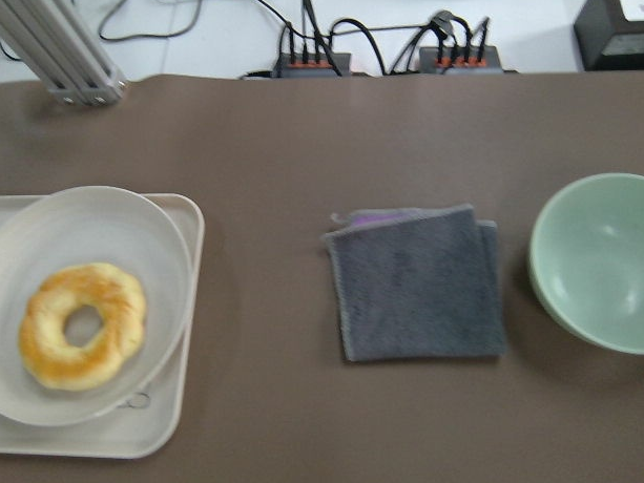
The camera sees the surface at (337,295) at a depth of 40.5 centimetres.
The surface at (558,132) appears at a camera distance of 43.7 centimetres.
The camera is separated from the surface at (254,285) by 41.3 centimetres.
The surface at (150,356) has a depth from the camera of 38.9 centimetres.
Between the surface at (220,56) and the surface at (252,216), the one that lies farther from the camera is the surface at (220,56).
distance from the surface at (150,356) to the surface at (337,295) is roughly 15.8 centimetres
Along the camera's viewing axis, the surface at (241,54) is 62.6 centimetres out.
